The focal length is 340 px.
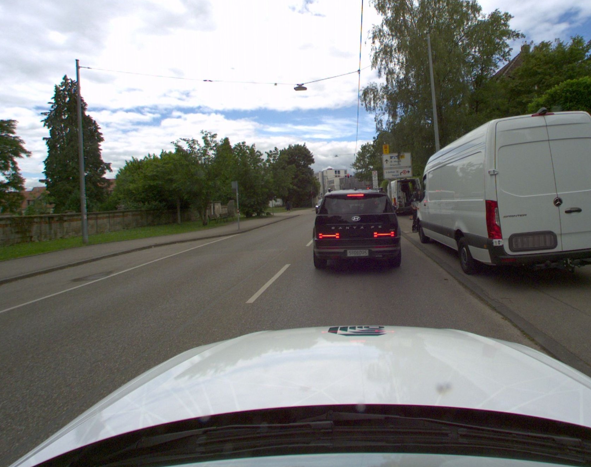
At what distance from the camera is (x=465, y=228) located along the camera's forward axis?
5815 mm

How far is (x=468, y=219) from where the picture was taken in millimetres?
5533

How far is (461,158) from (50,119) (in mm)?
57136

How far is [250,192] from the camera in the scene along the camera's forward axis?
114ft

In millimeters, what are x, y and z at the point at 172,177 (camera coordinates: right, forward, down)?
(-8693, 26715, -4151)

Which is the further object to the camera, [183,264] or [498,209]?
[183,264]

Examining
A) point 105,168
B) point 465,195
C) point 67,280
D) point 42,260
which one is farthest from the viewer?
point 105,168

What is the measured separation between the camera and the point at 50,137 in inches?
1969

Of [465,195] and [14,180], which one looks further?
[14,180]

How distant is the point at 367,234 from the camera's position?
260 inches

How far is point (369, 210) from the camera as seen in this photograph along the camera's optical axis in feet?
21.7

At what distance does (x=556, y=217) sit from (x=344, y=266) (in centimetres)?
382

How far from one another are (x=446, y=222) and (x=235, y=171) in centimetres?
2913

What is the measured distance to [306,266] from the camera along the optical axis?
765 cm

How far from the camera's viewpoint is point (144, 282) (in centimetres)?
809

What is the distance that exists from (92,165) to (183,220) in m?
24.9

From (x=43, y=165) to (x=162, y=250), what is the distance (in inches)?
1815

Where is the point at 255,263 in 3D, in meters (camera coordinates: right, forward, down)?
(-0.89, 8.76, 0.68)

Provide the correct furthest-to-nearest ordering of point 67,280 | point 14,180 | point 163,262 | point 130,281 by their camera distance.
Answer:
1. point 14,180
2. point 163,262
3. point 67,280
4. point 130,281

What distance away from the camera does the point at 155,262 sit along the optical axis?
11.2m

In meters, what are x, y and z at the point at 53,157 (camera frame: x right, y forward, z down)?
(-30.84, 50.04, -10.07)

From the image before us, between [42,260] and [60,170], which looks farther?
[60,170]

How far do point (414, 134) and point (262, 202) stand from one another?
18.8 meters
